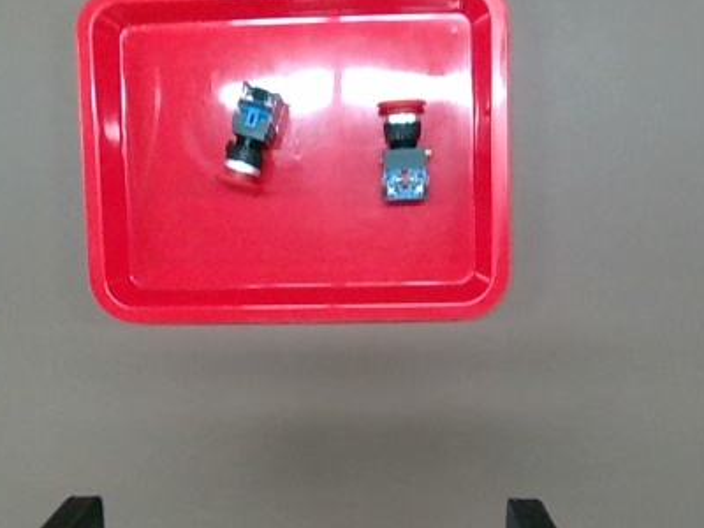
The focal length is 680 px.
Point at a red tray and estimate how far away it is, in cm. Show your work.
Pixel: (190, 247)
Endpoints: (83, 151), (507, 145)
Apparent size = sqrt((507 - 83)^2 + (151 - 145)^2) = 424 px
Physical size ≈ 33.1 cm
Depth = focal length * physical size / apparent size = 680 * 33.1 / 424 = 53.1 cm
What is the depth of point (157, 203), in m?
0.563
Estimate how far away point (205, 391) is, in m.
0.575
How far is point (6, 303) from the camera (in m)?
0.577
